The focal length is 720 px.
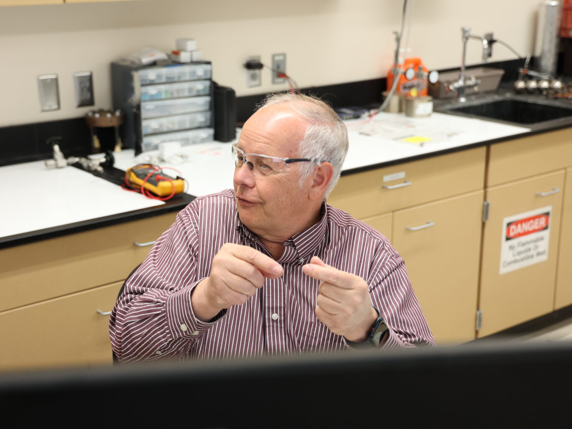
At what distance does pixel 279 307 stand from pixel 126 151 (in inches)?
56.7

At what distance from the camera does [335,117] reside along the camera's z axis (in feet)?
5.12

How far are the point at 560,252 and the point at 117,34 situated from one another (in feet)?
7.27

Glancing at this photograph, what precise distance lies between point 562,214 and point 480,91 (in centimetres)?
84

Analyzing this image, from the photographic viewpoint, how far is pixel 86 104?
2727 millimetres

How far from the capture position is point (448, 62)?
3.87 m

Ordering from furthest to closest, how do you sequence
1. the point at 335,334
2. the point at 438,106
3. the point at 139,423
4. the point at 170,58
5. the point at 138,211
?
the point at 438,106
the point at 170,58
the point at 138,211
the point at 335,334
the point at 139,423

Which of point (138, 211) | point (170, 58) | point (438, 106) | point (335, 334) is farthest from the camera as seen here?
point (438, 106)

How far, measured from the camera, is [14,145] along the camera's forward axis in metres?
2.57

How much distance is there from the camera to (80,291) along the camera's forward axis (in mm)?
2053

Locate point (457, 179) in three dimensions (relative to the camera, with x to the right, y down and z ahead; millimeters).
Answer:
(694, -140, 2894)

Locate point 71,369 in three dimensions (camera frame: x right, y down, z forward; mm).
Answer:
(-127, 91, 422)

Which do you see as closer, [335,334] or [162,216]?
[335,334]

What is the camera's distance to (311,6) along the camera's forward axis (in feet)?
10.7

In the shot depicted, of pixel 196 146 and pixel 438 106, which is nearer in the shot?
pixel 196 146

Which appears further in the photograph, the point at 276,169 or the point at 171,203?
the point at 171,203

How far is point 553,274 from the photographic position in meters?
3.40

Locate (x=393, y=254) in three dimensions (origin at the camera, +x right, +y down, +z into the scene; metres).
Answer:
(0.24, 0.09, 1.63)

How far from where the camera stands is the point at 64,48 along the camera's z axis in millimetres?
2621

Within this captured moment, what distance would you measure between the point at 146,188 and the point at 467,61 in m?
2.39

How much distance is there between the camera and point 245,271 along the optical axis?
1.21 meters

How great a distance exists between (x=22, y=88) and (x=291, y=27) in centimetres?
124

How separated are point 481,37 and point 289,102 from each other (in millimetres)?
2631
